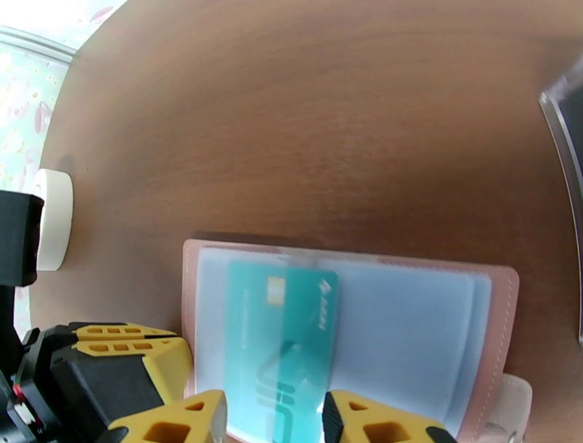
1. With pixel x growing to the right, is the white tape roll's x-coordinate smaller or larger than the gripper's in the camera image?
Smaller
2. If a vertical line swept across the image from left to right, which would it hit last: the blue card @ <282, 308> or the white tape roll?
The blue card
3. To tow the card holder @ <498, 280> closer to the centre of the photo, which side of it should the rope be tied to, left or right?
Left
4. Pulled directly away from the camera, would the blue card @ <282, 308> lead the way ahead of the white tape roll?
No
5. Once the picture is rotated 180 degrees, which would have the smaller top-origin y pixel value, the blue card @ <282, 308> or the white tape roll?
The blue card
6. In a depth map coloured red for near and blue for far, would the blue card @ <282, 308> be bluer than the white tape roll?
No
